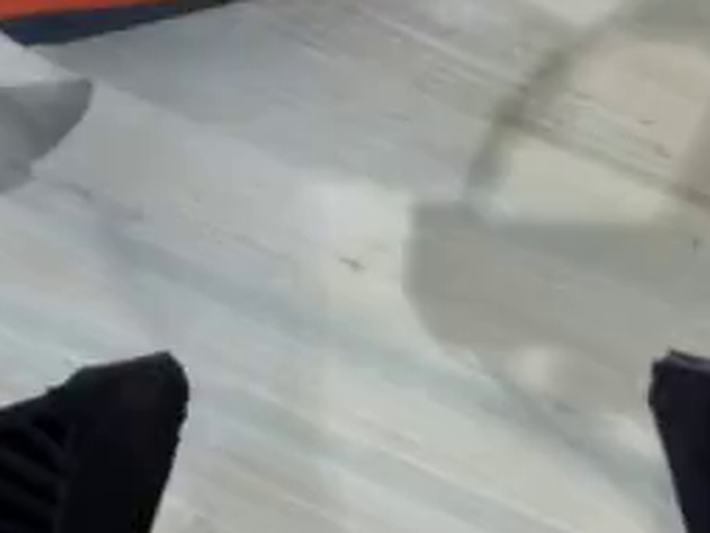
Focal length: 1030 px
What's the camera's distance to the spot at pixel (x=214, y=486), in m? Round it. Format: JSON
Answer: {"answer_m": 0.46}
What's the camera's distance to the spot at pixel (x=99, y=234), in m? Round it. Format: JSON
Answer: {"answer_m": 0.45}
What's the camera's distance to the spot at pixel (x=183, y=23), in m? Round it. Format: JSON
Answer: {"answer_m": 0.42}
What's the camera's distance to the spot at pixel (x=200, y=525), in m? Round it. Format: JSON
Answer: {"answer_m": 0.47}
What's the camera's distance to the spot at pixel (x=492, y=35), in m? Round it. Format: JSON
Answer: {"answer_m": 0.39}
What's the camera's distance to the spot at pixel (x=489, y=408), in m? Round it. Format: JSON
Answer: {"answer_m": 0.42}
